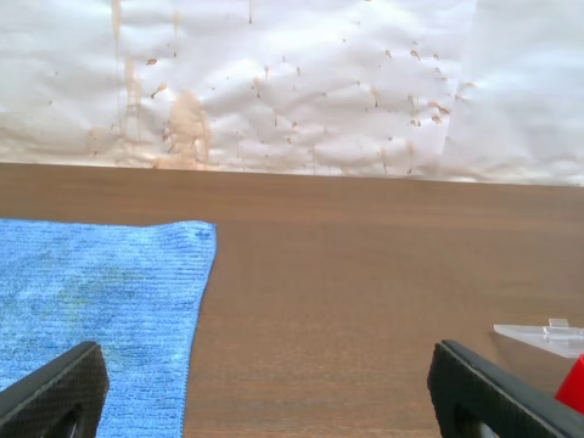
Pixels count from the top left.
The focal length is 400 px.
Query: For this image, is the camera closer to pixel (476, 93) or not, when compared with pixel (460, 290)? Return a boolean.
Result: False
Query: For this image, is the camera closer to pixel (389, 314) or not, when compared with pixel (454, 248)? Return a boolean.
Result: True
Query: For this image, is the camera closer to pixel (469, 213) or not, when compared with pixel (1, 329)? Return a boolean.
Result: False
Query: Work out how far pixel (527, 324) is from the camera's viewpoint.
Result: Measured from the camera, pixel (527, 324) is 0.371 meters away.
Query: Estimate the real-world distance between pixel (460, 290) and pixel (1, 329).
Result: The vector from pixel (460, 290) to pixel (1, 329) has a length of 0.418 meters.
